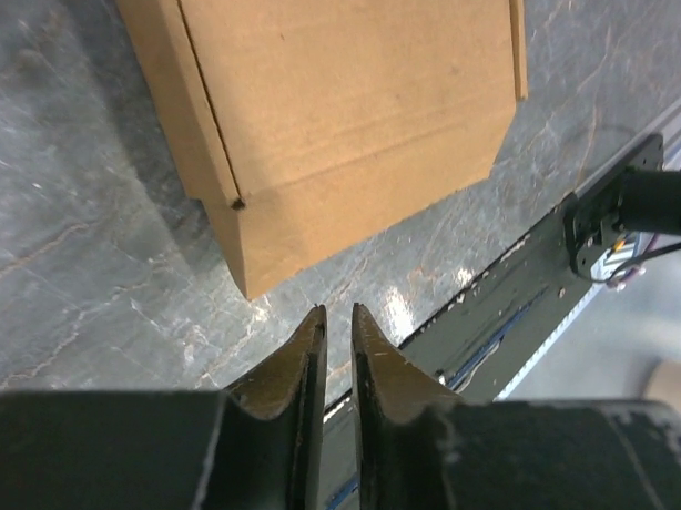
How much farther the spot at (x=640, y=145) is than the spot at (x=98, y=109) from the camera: 29.1 centimetres.
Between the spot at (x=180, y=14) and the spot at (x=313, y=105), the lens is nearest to the spot at (x=180, y=14).
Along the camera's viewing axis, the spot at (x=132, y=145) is 17.7 centimetres out.
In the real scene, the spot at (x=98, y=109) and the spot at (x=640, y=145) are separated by 51.1 centimetres, point to point.
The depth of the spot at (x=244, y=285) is 18.2 centimetres.
